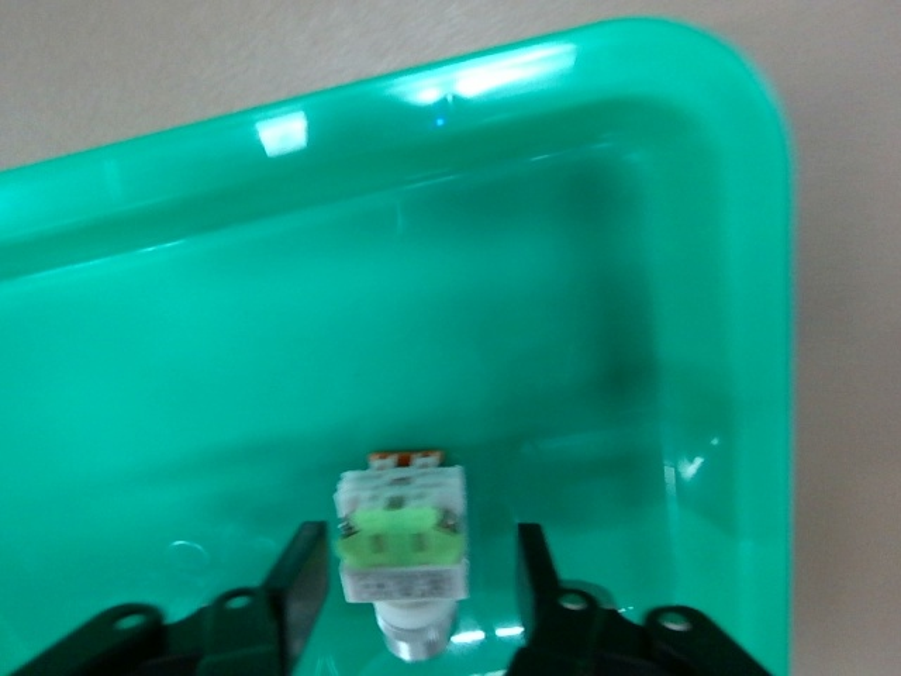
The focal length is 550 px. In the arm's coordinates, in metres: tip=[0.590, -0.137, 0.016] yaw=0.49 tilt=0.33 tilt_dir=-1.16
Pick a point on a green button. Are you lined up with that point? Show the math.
Green button: pixel (400, 535)
Going straight down, the gripper lands at: (420, 550)
Offset right in the picture ≈ -0.005 m
Offset up in the picture ≈ 0.012 m
Picture right, in the arm's axes = (cos(yaw), sin(yaw)) = (cos(0.49), sin(0.49)) = (0.882, 0.471)
Picture up, in the arm's axes = (-sin(yaw), cos(yaw)) = (-0.471, 0.882)
Move = offset right × picture right + offset up × picture up = -0.005 × (0.882, 0.471) + 0.012 × (-0.471, 0.882) = (-0.010, 0.008) m
New position = tip + move = (0.590, -0.137) + (-0.010, 0.008) = (0.580, -0.129) m
Distance to move = √((-0.010)² + 0.008²) = 0.013 m
Lined up (within 0.02 m)? 0.013 < 0.02, so yes
